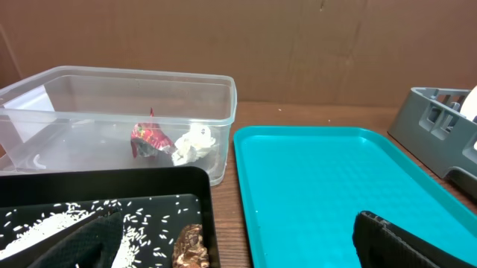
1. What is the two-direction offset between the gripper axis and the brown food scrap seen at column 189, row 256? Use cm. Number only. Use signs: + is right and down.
-4.6, 13.1
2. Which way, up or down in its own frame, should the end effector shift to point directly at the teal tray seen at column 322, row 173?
down
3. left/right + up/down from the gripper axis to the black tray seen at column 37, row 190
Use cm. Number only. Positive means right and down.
-23.5, 10.9
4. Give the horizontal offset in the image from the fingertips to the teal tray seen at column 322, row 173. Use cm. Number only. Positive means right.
13.2
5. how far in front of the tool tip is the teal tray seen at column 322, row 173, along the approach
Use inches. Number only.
9.8
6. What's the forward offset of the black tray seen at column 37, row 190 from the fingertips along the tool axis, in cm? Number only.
15.1
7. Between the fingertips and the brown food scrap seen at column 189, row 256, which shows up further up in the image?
the fingertips
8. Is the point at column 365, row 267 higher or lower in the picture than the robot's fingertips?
lower
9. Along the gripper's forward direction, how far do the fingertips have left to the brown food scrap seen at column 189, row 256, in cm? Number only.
8.3
